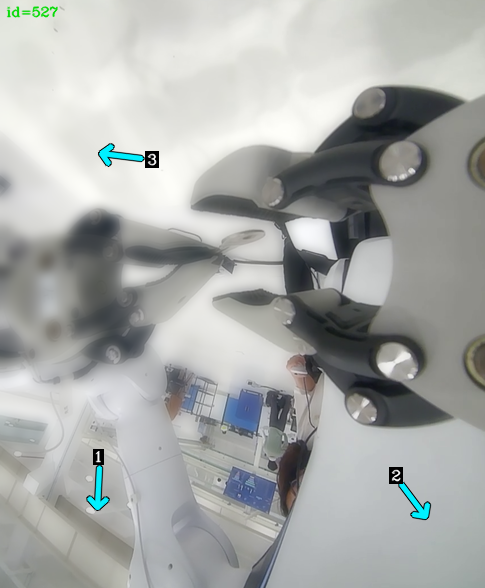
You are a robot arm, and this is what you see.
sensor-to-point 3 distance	323 mm
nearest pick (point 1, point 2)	point 2
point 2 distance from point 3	544 mm
